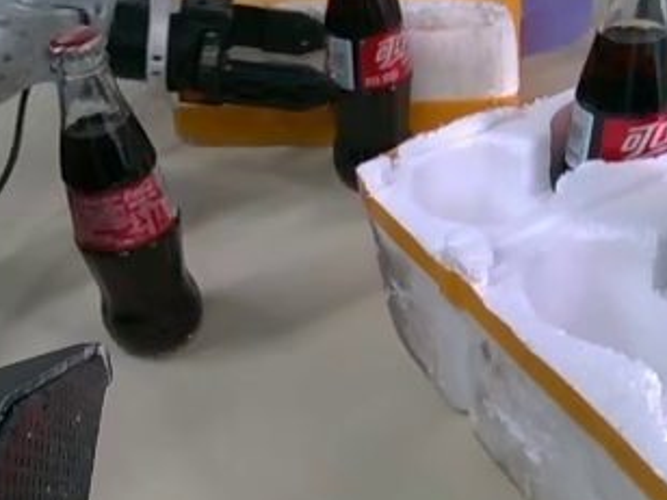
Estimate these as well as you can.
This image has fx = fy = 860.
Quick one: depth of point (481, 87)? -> about 56.5 cm
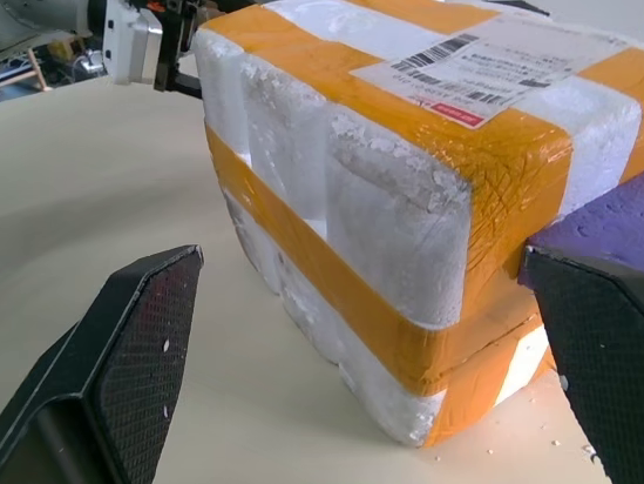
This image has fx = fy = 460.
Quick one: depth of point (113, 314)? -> about 6.6 cm
